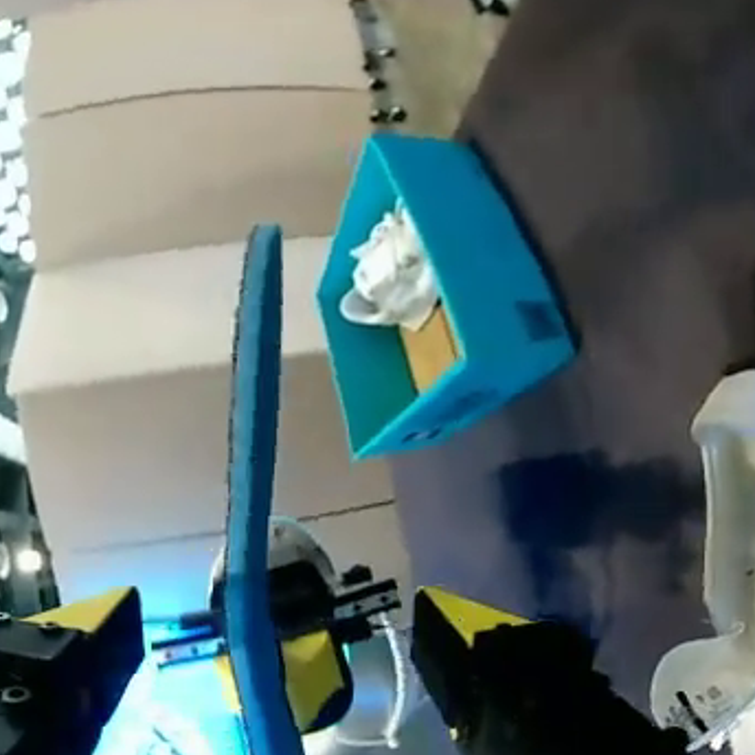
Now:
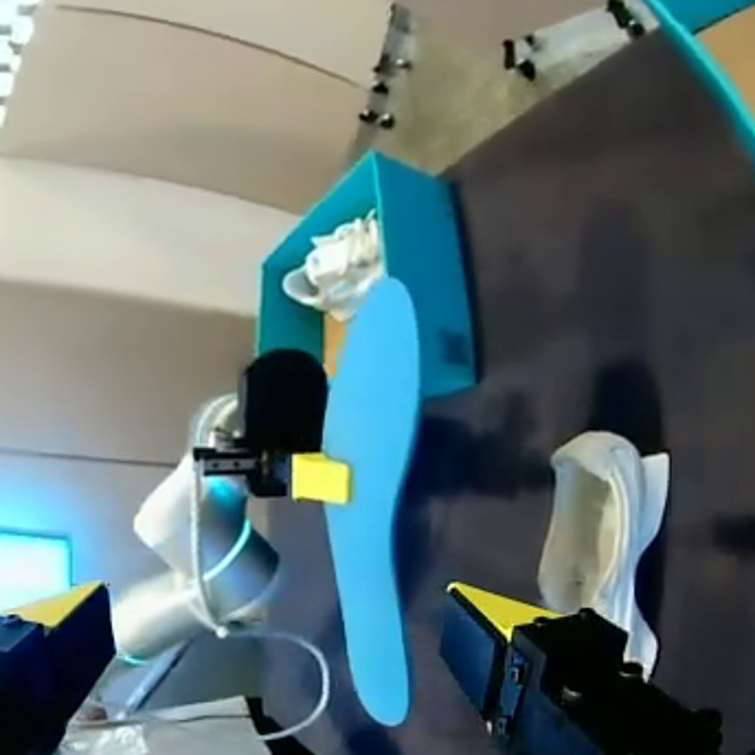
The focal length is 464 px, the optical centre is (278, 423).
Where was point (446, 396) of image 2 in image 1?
[546, 379]
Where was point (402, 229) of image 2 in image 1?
[432, 208]
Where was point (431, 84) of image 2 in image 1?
[420, 61]
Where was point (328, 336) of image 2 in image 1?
[409, 350]
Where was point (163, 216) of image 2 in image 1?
[220, 278]
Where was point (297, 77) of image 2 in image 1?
[296, 102]
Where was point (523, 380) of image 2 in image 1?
[632, 331]
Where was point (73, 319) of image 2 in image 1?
[162, 404]
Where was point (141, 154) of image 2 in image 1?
[178, 226]
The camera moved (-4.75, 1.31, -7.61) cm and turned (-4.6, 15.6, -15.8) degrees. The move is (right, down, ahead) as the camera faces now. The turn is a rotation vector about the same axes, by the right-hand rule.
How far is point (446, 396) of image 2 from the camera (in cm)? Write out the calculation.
In image 1: (546, 379)
Lens distortion: too large to triangulate
Depth ≈ 57.4 cm
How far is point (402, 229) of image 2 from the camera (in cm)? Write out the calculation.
In image 1: (432, 208)
Lens distortion: too large to triangulate
Depth ≈ 50.9 cm
